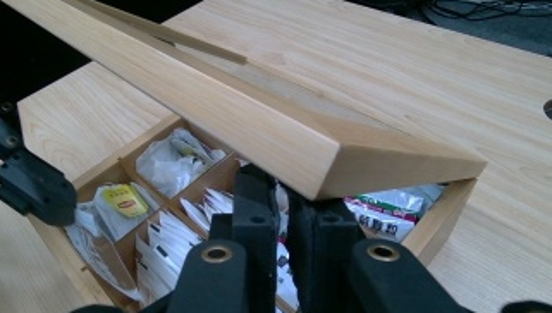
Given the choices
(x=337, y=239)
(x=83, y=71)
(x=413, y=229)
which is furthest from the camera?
(x=83, y=71)

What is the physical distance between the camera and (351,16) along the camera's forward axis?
560 millimetres

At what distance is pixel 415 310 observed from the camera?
5.6 centimetres

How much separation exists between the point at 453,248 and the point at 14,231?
39.3cm

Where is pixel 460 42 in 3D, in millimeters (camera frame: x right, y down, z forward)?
(231, -144, 493)

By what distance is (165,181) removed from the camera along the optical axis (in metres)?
0.288

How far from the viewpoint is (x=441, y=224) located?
229 millimetres

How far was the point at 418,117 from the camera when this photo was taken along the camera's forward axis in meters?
0.406

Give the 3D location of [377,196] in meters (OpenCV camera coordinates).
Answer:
(0.066, 0.027, 0.251)

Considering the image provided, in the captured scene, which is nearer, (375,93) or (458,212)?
(458,212)

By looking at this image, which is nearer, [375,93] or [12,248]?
[12,248]

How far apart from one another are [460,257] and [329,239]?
26.4cm

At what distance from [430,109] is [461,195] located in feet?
0.618

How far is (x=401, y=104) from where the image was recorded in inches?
16.61

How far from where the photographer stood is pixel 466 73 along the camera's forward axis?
449mm

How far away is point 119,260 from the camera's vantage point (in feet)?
0.795

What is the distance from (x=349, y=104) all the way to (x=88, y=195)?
11.28 inches

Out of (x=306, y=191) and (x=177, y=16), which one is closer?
(x=306, y=191)

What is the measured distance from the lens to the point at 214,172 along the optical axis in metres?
0.281

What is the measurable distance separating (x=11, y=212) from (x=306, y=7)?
48.9 cm

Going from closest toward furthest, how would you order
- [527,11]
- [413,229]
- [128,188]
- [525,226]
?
1. [413,229]
2. [128,188]
3. [525,226]
4. [527,11]

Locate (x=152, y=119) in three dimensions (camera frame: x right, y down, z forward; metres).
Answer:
(-0.148, -0.044, 0.437)

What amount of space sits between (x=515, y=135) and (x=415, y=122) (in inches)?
3.54
